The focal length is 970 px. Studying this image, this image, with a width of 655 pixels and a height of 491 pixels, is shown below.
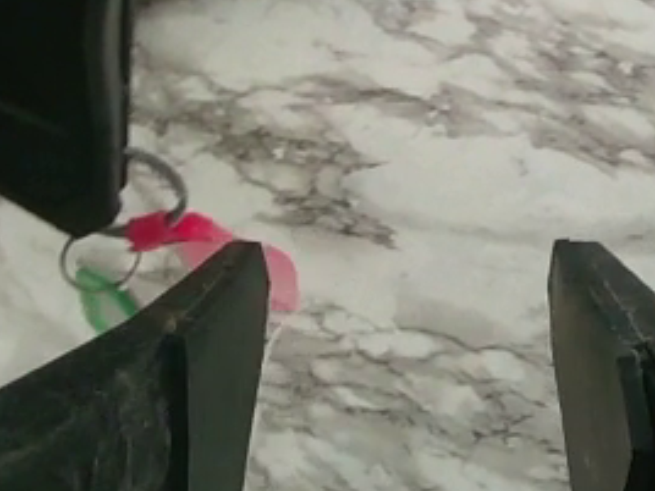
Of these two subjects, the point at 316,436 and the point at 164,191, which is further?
the point at 164,191

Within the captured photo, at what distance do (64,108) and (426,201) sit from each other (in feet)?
1.037

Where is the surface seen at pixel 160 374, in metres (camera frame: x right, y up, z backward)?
(-0.016, -0.012, -0.098)

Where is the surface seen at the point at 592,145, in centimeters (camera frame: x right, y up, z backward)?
(14.1, 5.3, -49.9)

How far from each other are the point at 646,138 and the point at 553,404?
17.2 cm

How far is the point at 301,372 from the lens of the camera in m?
0.430

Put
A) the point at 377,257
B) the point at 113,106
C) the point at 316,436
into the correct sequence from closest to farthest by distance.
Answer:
the point at 113,106 → the point at 316,436 → the point at 377,257

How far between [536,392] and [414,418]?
0.053 m

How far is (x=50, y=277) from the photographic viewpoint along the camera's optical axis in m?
0.480

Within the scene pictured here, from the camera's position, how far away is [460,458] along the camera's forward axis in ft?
1.298

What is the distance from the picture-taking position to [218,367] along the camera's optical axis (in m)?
0.116

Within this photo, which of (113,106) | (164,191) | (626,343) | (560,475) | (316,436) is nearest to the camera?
(626,343)

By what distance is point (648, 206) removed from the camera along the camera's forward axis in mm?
468

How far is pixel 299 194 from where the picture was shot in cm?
49.8

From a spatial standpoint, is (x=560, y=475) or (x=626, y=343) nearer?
(x=626, y=343)

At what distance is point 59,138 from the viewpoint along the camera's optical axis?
0.193m

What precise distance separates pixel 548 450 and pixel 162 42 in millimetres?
341

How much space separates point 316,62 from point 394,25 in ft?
0.185

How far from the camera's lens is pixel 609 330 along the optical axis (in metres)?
0.101

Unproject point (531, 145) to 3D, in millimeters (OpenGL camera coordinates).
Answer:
(109, 53, -503)

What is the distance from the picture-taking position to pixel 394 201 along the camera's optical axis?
489 mm

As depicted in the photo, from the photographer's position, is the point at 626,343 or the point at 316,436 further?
the point at 316,436

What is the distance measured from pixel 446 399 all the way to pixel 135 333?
0.319 meters
